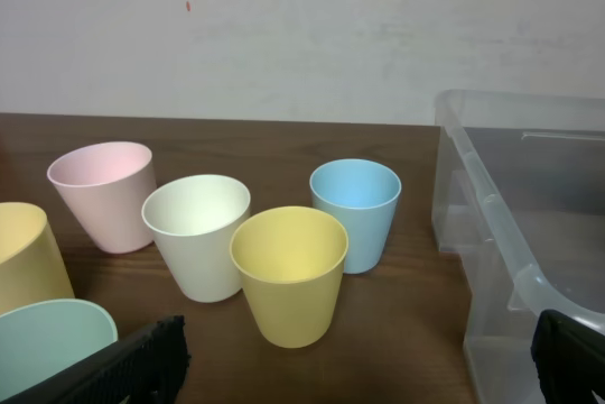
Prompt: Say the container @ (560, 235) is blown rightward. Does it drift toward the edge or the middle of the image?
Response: The edge.

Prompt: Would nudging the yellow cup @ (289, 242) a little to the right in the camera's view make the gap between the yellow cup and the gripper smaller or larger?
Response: Smaller.

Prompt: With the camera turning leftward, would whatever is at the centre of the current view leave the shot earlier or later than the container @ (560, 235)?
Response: Later.

